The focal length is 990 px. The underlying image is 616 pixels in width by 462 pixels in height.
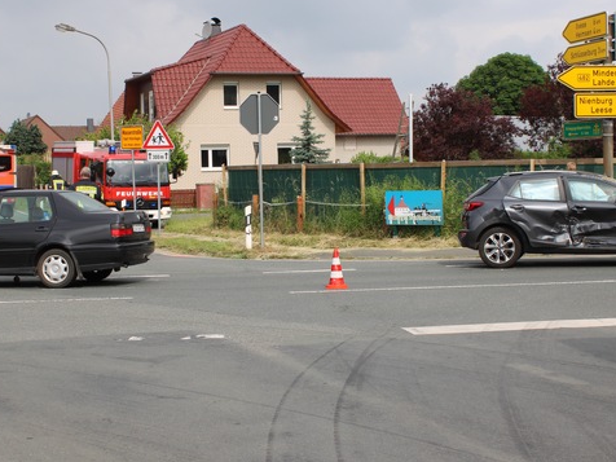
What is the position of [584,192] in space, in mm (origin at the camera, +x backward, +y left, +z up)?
(-16709, -4635, 652)

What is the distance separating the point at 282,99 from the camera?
53243mm

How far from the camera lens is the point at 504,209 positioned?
16.7 meters

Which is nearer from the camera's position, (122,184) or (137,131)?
(137,131)

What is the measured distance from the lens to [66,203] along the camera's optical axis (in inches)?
582

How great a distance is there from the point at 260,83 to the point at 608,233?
124 feet

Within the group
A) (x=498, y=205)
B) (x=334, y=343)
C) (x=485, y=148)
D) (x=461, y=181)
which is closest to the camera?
(x=334, y=343)

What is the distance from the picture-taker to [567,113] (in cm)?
4813

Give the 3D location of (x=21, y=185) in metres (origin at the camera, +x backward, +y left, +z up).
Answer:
(-57.32, 16.82, 2.66)

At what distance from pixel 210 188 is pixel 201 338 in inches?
1458

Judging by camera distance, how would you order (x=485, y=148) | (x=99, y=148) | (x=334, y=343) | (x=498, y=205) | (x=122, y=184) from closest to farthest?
1. (x=334, y=343)
2. (x=498, y=205)
3. (x=122, y=184)
4. (x=99, y=148)
5. (x=485, y=148)

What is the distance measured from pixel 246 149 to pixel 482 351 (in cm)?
4433

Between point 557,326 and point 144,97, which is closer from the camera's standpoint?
point 557,326

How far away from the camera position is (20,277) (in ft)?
54.4

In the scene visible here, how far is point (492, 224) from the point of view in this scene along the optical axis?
16.8 m

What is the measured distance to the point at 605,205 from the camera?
653 inches

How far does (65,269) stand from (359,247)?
29.2ft

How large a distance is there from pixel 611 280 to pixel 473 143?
113ft

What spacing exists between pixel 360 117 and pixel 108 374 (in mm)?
53721

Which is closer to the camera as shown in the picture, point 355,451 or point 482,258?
point 355,451

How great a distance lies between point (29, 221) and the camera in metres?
14.7

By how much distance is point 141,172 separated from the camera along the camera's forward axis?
31.9m

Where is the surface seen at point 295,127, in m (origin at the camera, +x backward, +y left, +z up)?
(-53.80, 0.68, 5.65)
